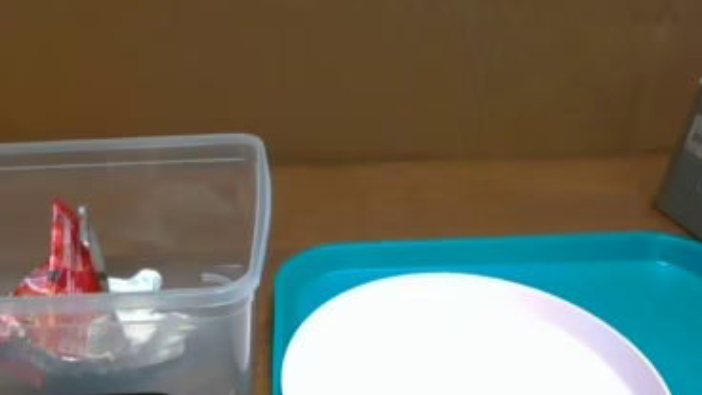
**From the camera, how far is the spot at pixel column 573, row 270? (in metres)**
0.45

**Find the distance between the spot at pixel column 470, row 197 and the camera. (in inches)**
22

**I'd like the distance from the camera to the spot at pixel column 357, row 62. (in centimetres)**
59

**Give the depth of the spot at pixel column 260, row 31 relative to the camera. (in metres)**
0.57

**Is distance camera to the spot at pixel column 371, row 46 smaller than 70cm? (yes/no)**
yes

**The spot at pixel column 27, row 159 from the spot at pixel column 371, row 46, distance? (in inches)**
13

